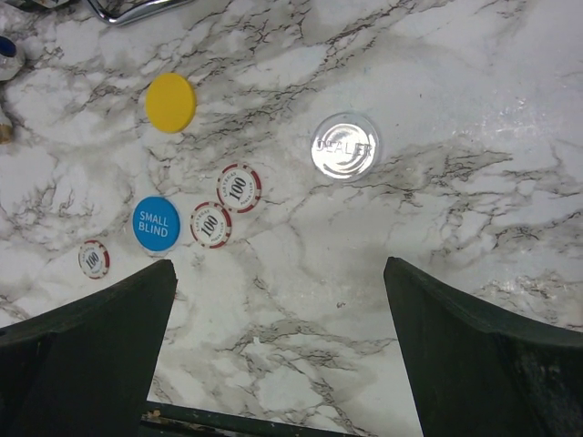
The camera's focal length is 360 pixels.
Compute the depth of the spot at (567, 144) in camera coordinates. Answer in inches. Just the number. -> 8.5
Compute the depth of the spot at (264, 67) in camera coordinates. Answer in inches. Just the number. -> 10.9
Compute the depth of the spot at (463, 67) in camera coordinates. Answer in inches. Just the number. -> 9.1
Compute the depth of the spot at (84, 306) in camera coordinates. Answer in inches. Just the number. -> 3.7
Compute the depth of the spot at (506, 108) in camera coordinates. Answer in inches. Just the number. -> 8.8
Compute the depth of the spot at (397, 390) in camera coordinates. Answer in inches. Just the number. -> 10.5
